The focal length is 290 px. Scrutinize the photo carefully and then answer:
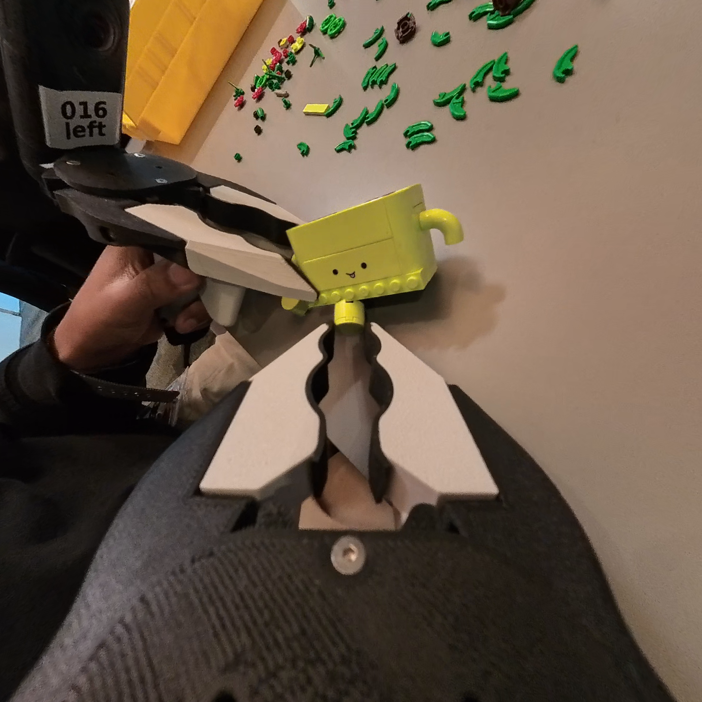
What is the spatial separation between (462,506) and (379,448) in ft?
0.072

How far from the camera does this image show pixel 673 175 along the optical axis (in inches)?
4.47

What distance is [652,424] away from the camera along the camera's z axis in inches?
3.83

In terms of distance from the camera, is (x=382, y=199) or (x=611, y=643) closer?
(x=611, y=643)

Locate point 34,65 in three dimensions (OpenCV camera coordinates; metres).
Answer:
(-0.140, -0.126, 0.130)

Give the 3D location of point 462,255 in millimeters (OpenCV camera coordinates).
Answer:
(57, -49, 151)

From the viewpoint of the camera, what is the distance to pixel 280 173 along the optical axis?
26.4cm

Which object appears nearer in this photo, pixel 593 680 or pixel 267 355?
pixel 593 680

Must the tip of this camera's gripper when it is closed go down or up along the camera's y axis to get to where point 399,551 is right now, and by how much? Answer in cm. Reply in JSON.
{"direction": "down", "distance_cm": 4.9}

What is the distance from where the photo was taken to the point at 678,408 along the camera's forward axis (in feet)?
0.313

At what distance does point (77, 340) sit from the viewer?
0.654 ft

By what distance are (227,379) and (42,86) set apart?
0.228 metres

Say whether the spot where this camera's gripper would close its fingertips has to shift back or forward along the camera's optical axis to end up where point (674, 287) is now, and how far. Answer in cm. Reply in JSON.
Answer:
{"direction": "back", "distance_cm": 4.8}

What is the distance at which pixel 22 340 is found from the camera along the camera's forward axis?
3.362 metres

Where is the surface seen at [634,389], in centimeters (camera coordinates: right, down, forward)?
(9.9, 1.3, 10.2)

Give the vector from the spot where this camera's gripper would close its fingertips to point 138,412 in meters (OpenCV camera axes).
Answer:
(-0.211, 0.075, 0.140)

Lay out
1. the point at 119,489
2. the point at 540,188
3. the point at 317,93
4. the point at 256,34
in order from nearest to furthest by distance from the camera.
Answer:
1. the point at 540,188
2. the point at 119,489
3. the point at 317,93
4. the point at 256,34

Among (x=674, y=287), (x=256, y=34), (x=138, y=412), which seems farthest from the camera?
(x=256, y=34)

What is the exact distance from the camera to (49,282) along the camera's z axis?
2.821 ft

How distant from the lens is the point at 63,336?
20.2 centimetres

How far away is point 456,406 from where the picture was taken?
8.5 centimetres

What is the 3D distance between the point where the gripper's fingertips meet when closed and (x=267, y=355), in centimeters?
8.0

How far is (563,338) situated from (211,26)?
57.0 centimetres

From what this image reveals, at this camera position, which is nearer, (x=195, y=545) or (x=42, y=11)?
(x=195, y=545)

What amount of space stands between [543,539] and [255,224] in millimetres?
201

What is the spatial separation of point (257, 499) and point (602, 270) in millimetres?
146

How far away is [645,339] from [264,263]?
6.17 inches
